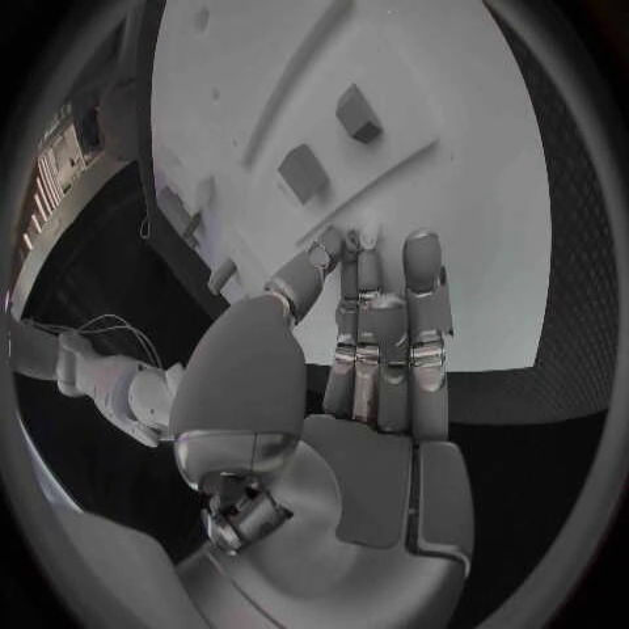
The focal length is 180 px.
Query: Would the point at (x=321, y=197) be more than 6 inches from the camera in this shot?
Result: no
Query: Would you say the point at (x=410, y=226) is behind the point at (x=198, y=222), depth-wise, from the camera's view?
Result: no
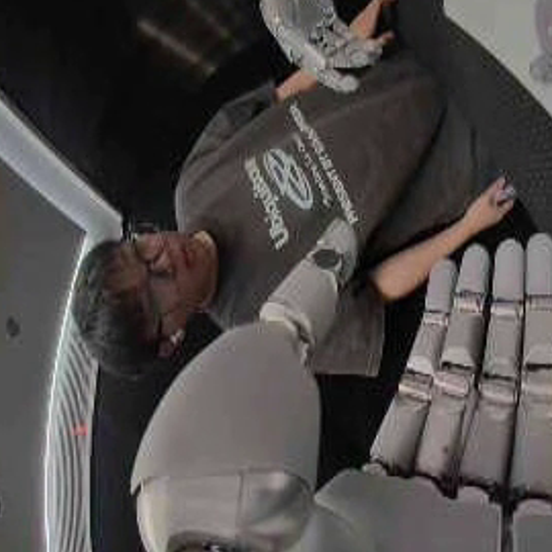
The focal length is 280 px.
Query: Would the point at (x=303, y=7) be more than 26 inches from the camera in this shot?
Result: no
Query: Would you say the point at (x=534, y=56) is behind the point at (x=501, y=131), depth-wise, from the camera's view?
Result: no
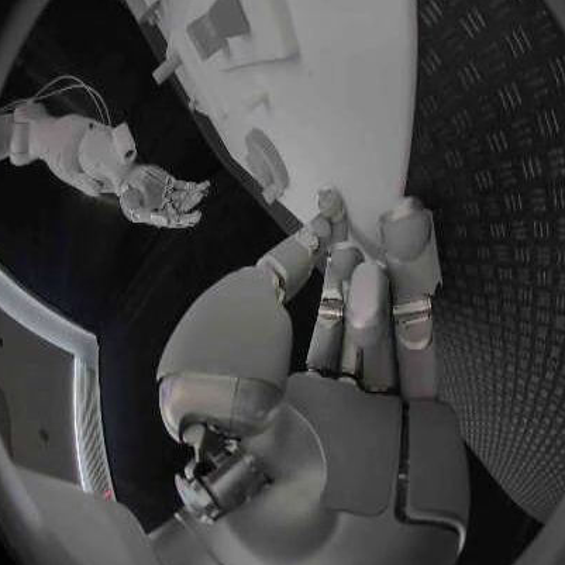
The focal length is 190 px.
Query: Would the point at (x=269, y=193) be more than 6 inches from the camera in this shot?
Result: yes
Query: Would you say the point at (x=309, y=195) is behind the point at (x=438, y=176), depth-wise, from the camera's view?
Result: yes
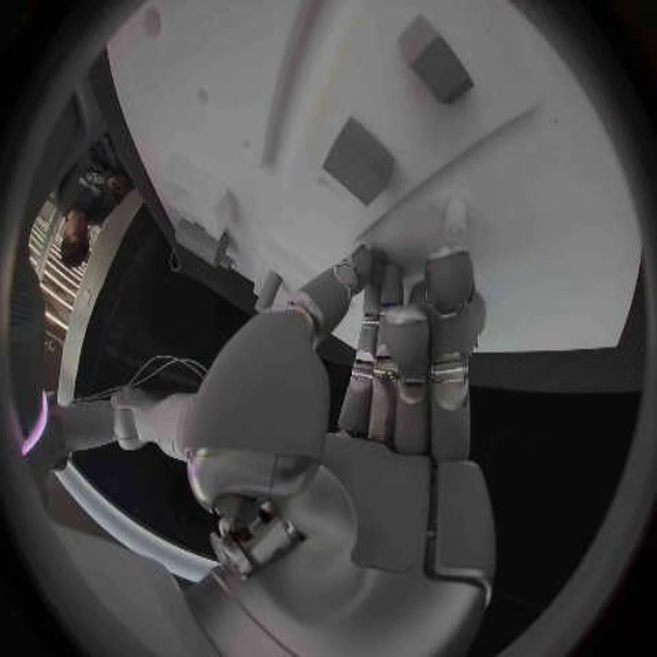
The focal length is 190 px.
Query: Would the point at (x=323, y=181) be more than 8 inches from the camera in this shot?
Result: no
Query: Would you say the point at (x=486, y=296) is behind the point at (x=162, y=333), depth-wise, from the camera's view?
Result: no
